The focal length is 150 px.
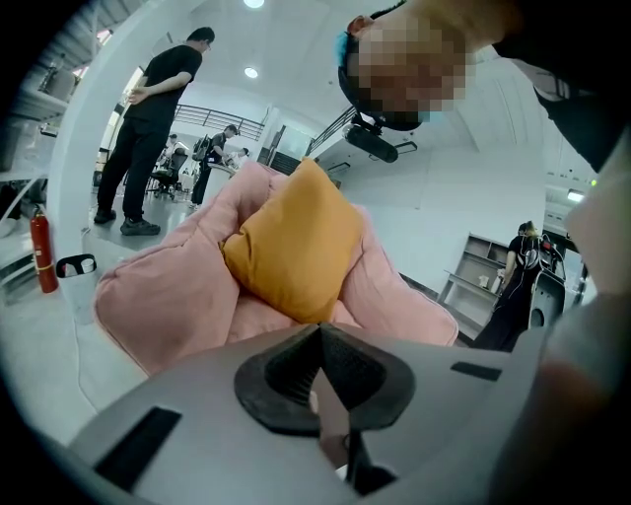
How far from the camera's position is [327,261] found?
1.417ft

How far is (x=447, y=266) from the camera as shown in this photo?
1.755 metres

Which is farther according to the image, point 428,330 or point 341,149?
point 341,149

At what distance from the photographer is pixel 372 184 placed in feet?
11.410

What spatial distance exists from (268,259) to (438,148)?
3.471 m

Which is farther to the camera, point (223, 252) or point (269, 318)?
point (269, 318)

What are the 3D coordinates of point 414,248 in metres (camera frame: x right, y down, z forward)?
(1.676, -0.064, 2.295)

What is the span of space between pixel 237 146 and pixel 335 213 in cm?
617.8

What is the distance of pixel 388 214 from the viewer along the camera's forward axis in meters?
2.900

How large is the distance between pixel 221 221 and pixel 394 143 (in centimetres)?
359.4

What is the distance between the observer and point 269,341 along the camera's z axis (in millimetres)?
78

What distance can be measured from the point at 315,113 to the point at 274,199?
631.2 cm

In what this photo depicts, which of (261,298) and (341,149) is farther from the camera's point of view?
(341,149)

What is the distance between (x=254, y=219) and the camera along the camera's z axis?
33.2cm

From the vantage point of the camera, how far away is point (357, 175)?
4066 millimetres

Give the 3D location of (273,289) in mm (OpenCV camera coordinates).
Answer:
(-100, 87, 331)

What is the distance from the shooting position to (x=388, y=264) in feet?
1.685

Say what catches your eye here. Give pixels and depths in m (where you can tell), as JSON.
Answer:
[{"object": "orange cushion", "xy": [296, 237], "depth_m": 0.363}, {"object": "fire extinguisher", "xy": [39, 252]}]
